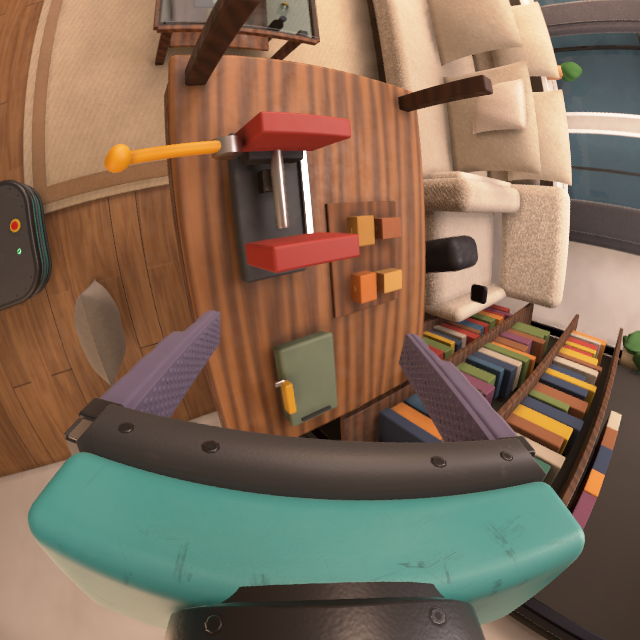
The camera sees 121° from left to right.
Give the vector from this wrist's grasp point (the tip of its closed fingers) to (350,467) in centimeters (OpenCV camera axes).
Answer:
(1.3, 2.2, -14.1)

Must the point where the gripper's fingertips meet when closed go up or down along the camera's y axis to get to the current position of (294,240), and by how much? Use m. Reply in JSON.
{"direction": "up", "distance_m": 0.154}

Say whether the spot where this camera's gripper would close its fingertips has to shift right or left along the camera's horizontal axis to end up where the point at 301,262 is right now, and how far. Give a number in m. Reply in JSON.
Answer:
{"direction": "left", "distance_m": 0.026}

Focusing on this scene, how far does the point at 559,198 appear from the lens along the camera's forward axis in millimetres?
1386

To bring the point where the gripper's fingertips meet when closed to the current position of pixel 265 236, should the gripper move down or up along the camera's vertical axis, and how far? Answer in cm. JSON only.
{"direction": "up", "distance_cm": 19.9}

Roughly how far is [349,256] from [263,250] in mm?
160

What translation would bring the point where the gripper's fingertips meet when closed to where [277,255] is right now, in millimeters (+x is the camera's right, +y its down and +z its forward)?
(-63, -116, 267)

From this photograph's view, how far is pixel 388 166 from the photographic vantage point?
0.834 metres

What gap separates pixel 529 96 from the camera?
1027mm

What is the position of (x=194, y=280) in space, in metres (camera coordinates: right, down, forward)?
(-0.277, -0.087, 0.627)

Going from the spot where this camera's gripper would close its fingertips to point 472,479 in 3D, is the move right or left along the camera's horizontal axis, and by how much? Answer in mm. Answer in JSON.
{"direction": "right", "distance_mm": 44}

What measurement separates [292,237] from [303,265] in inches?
4.34

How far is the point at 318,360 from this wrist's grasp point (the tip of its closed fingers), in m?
0.605

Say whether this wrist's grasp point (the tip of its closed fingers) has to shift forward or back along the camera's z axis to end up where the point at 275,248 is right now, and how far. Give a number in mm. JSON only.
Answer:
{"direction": "forward", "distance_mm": 263}

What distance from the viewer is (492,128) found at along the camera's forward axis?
1.225 meters

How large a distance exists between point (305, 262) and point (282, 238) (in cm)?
11.4

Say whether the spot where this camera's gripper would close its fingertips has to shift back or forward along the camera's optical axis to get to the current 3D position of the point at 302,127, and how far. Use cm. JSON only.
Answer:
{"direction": "forward", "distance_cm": 22.4}

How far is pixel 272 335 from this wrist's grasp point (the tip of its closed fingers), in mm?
578

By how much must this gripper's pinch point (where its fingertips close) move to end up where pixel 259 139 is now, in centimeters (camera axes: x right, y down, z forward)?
(-9.6, -31.4, 23.0)

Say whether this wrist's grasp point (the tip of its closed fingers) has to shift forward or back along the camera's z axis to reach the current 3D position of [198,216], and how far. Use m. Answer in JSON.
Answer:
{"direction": "forward", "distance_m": 0.384}
